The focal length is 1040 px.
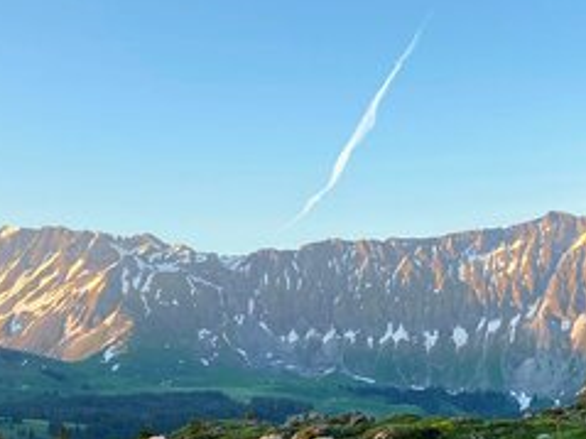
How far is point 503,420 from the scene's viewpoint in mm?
57289

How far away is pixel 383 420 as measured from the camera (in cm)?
6440

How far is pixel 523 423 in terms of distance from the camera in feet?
179

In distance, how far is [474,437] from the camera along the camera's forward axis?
171 feet

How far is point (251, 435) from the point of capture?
60.4 m
